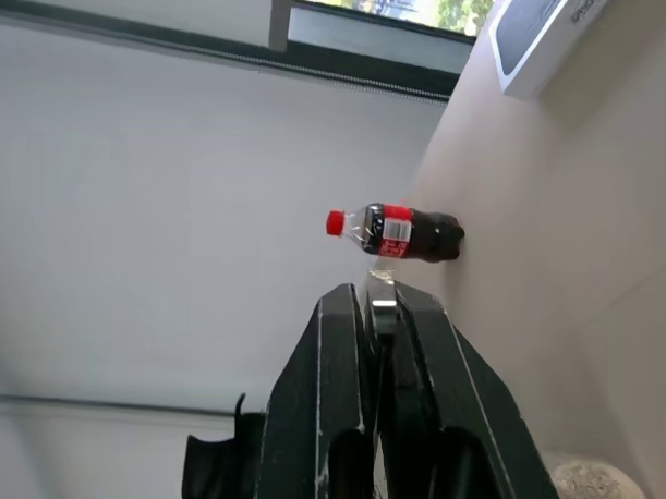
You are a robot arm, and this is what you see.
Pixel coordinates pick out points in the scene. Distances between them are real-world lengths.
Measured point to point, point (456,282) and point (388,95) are 476 mm apart.
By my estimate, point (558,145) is 347 mm from the camera.
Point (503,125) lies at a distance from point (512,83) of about 63 mm.
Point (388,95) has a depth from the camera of 831 mm.
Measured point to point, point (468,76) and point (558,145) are 233 mm apart.
